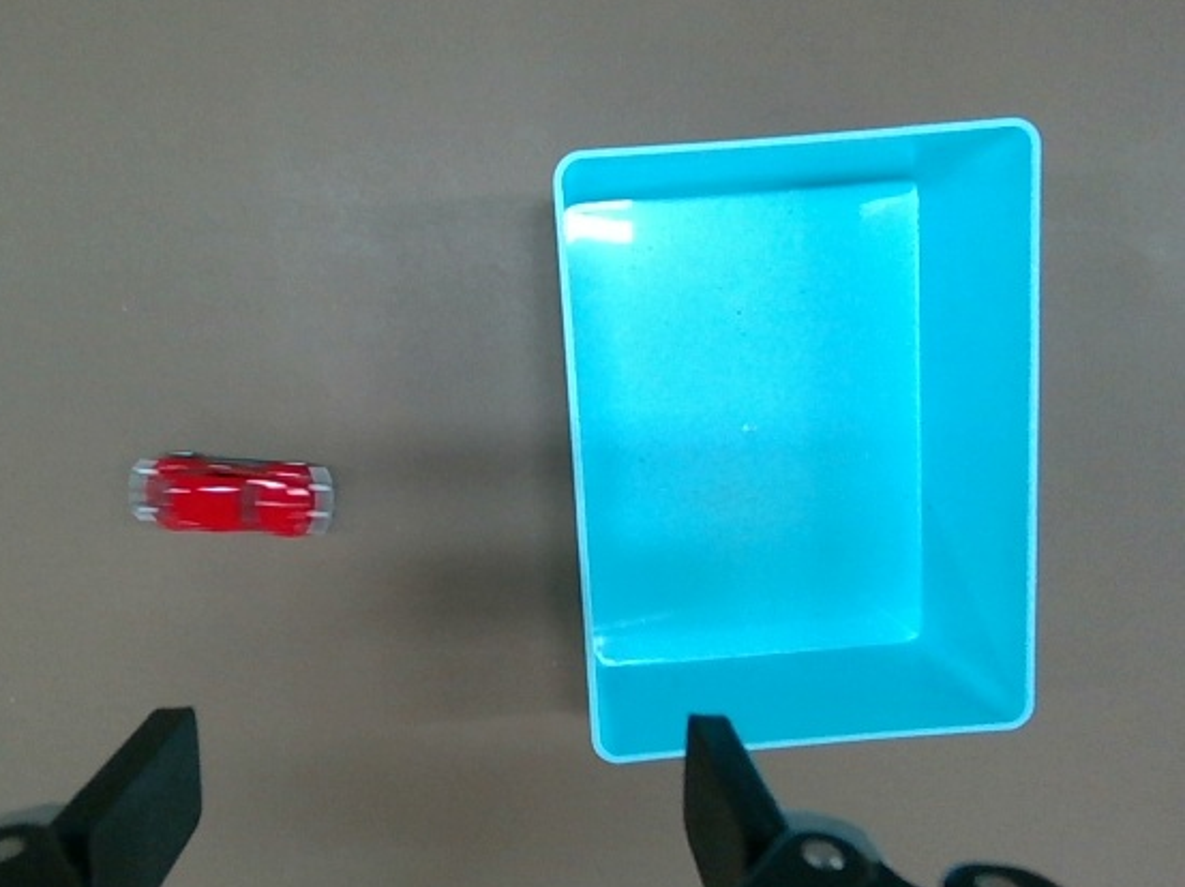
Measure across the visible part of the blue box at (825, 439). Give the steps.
Actual span ≈ 25.3 cm
Edges: (575, 457), (1036, 424)
Apparent span = √((1036 − 575)² + (457 − 424)²) = 462 px
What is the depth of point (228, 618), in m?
0.535
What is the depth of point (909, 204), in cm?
50.7
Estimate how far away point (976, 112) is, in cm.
50.1
